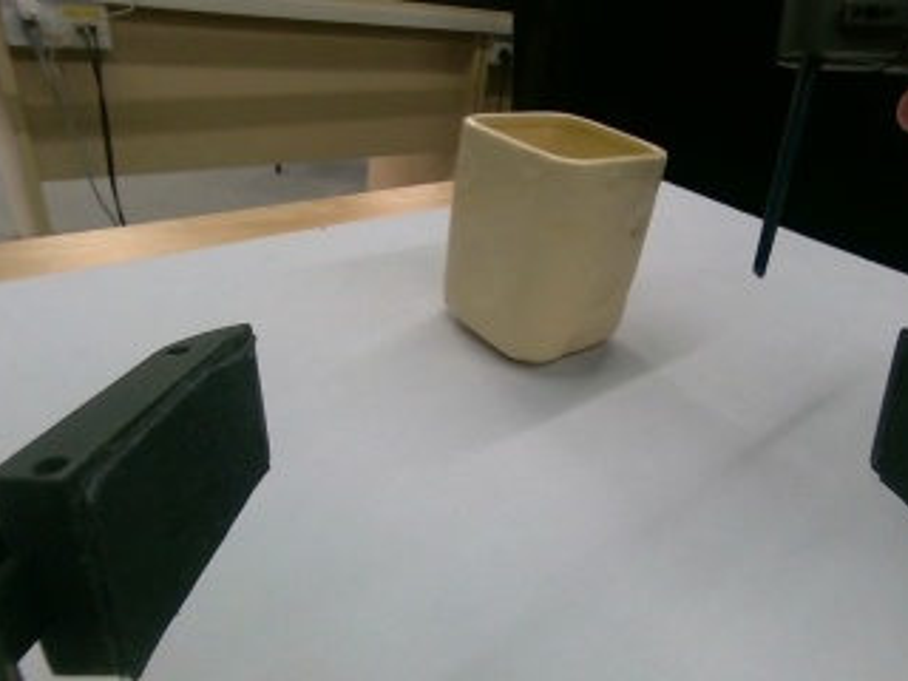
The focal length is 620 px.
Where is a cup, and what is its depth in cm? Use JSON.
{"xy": [557, 177], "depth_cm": 26.7}
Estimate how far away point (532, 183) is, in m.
0.274
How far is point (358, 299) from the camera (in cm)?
36.1
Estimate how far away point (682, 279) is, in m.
0.453
